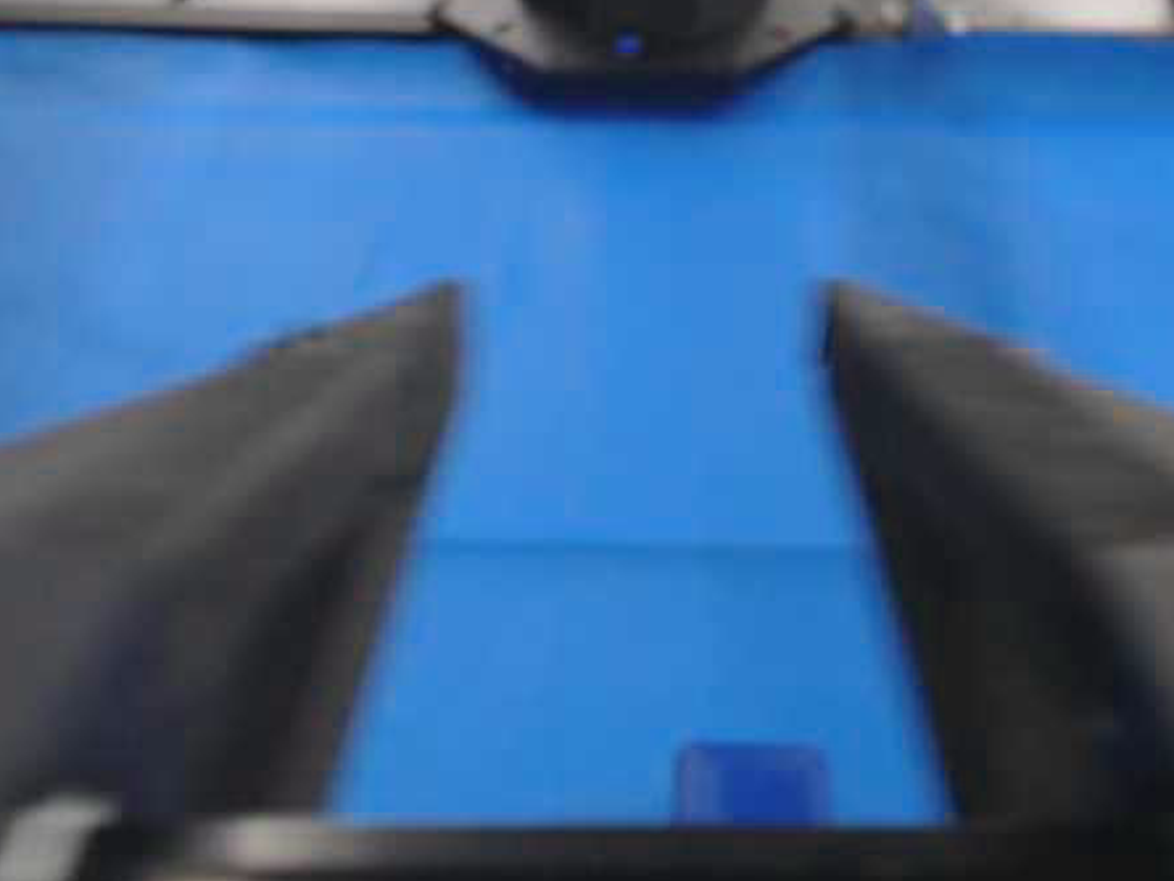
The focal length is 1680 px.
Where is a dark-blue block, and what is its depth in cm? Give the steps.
Position in the image: (755, 784)
Edge pixels: (676, 783), (827, 783)
Size in pixels = 827 - 676 = 151 px
Real size: about 3.5 cm
Depth = focal length * real size / size in pixels = 1680 * 3.5 / 151 = 38.9 cm
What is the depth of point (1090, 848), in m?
0.095
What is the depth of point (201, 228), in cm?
65.8
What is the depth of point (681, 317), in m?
0.616
